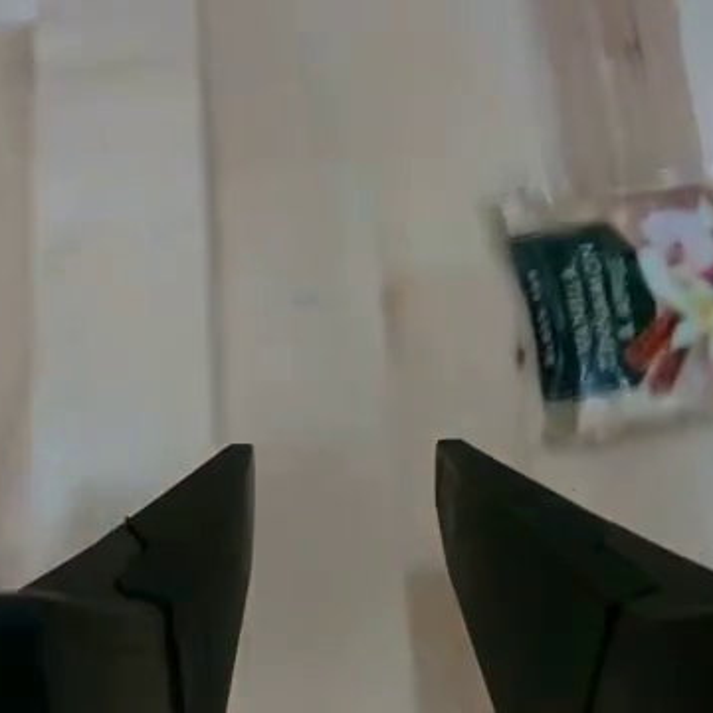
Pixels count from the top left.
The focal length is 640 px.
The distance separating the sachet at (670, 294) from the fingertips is 0.103m.
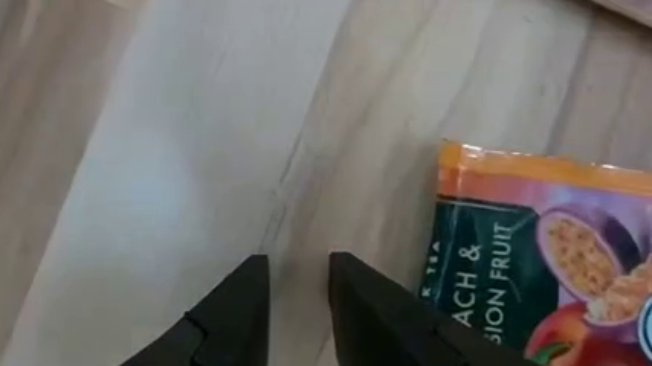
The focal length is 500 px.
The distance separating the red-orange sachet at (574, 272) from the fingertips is 0.059m.
